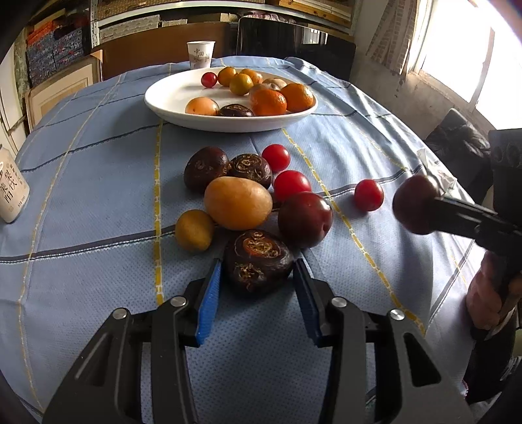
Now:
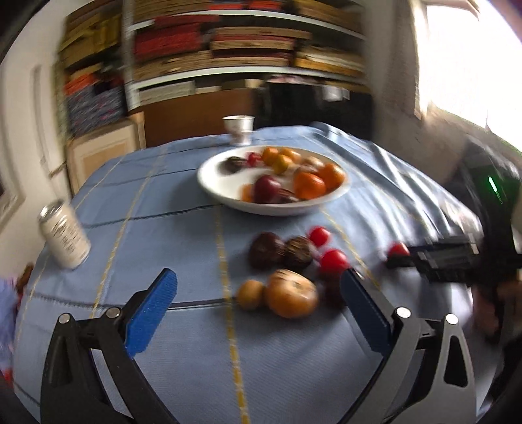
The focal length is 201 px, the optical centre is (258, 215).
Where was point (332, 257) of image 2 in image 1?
[289, 179]
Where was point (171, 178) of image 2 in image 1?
[119, 104]
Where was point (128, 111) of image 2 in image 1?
[89, 50]
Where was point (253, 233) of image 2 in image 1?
[197, 152]
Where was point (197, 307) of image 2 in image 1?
[123, 244]
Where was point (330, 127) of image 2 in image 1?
[303, 62]
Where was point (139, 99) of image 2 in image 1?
[101, 36]
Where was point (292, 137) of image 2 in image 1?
[259, 66]
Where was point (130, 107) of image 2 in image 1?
[92, 45]
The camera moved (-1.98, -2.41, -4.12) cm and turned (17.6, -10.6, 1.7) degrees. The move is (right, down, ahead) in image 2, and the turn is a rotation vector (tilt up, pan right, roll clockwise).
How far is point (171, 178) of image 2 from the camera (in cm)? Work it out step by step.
Same point in image 1: (119, 104)
Lens distortion: too large to triangulate
Depth by eye ≈ 40.2 cm
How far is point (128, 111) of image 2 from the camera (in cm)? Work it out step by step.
Same point in image 1: (89, 50)
Lens distortion: too large to triangulate
Depth by eye ≈ 105.8 cm
